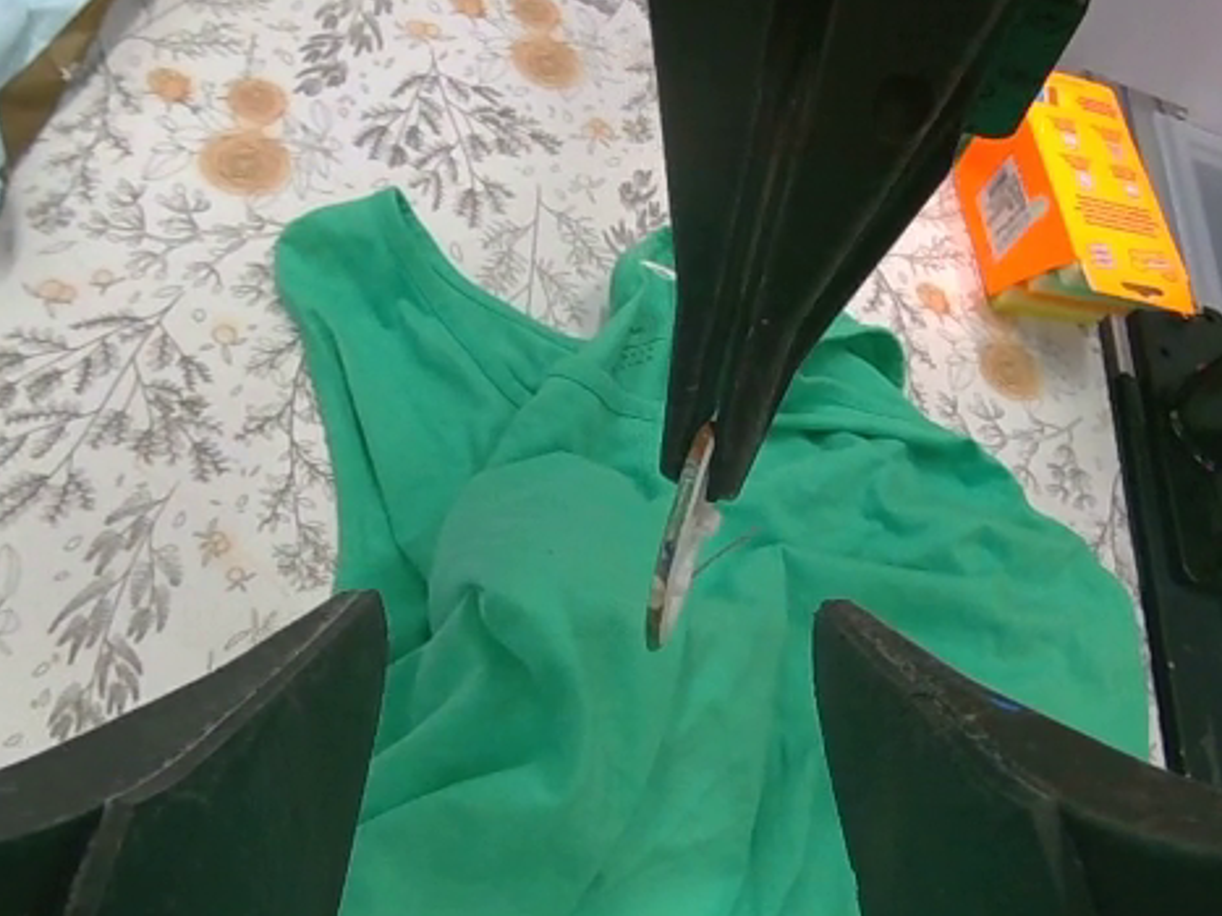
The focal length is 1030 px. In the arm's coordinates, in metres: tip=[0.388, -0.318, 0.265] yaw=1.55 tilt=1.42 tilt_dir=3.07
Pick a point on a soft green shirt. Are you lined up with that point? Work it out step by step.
Soft green shirt: pixel (600, 914)
Spot straight below the gripper: (425, 858)
Offset right in the image ~ 0.066 m
Offset up in the image ~ -0.007 m
Image right, in the arm's axes = (cos(yaw), sin(yaw)) = (cos(1.55), sin(1.55)) = (0.021, 1.000)
Image up, in the arm's axes = (-sin(yaw), cos(yaw)) = (-1.000, 0.021)
Move = offset right * image right + offset up * image up = 0.066 * (0.021, 1.000) + (-0.007) * (-1.000, 0.021) = (0.008, 0.066) m
Target = tip + move = (0.388, -0.318) + (0.008, 0.066) = (0.396, -0.252) m
Distance to move = sqrt(0.008**2 + 0.066**2) = 0.066 m
Lined up (within 0.02 m)? 0.066 >= 0.02, so no
